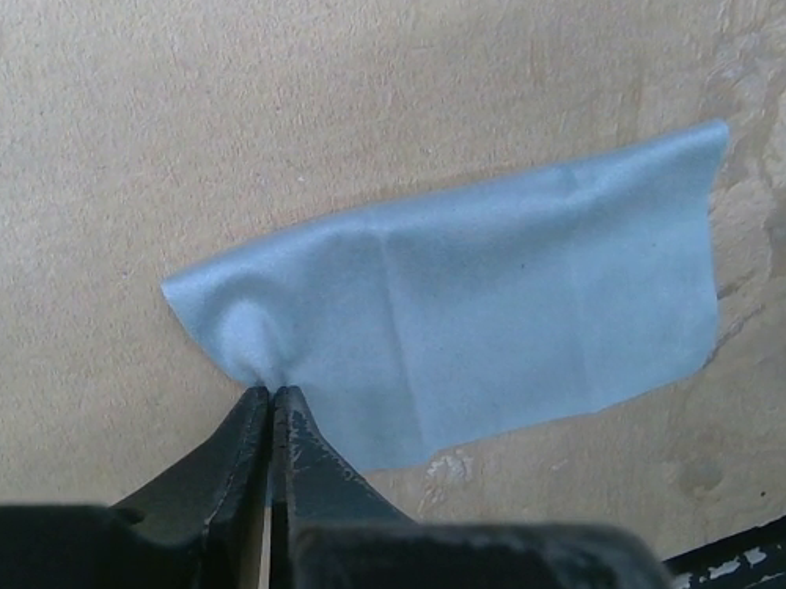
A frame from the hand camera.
(1) What's the light blue cloth's width?
A: 6.6 cm
B: 3.3 cm
C: 0.8 cm
D: 1.6 cm
Solution: A
(2) Whats the length of the light blue cloth
A: 6.0 cm
B: 13.0 cm
Solution: B
(3) In this picture, how far from the camera is the light blue cloth?
A: 15.3 cm
B: 3.6 cm
C: 5.8 cm
D: 9.4 cm
Solution: A
